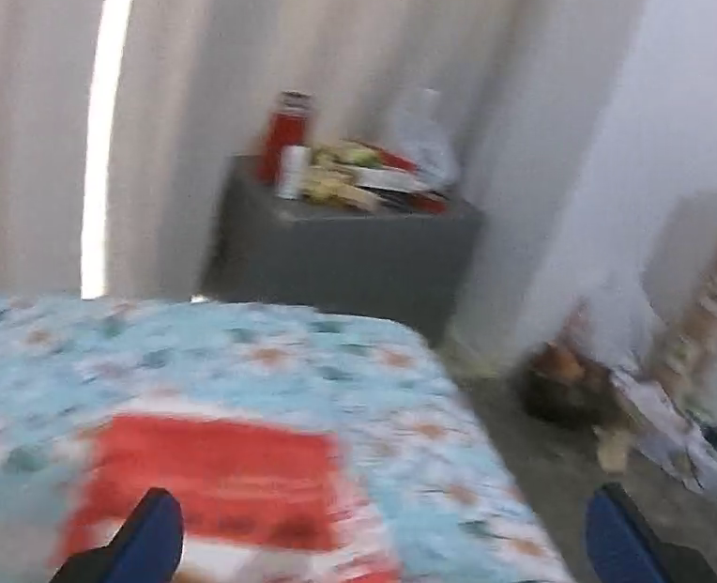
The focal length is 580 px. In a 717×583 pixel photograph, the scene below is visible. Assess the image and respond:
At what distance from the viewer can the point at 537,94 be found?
4.443 ft

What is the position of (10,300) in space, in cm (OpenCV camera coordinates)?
(-33.8, 0.2, 48.9)

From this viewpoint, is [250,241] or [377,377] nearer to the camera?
[377,377]

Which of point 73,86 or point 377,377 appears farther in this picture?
point 73,86

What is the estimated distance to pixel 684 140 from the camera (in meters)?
1.41

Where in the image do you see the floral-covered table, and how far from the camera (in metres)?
[290, 347], 0.538 metres

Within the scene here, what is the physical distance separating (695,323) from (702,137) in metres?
0.56

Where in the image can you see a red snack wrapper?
[234, 498]

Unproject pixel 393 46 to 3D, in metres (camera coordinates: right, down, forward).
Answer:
(0.081, -0.607, 1.337)

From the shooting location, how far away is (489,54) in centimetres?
146.3

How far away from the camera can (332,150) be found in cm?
125.7

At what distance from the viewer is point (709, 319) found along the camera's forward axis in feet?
4.42

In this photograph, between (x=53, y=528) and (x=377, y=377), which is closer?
(x=53, y=528)

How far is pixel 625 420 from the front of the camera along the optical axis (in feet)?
4.35

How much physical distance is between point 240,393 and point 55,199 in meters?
0.80

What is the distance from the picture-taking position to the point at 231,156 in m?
1.20

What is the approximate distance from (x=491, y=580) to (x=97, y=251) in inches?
40.58

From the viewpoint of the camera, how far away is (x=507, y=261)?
1468mm

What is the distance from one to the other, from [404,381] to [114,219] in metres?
0.81
